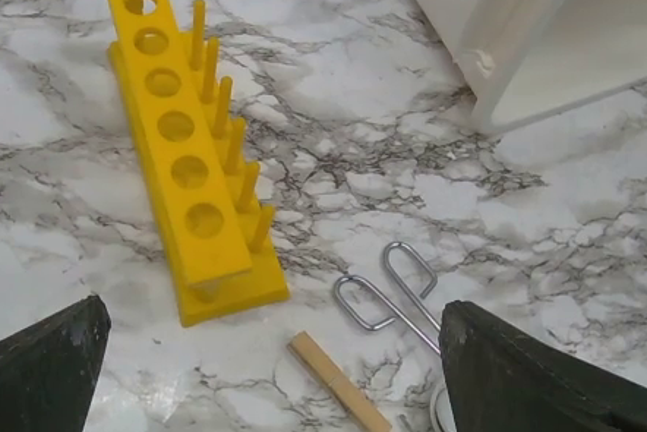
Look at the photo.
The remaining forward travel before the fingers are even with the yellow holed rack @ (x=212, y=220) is 14.4 cm.
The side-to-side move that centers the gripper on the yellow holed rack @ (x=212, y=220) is 4.4 cm to the left.
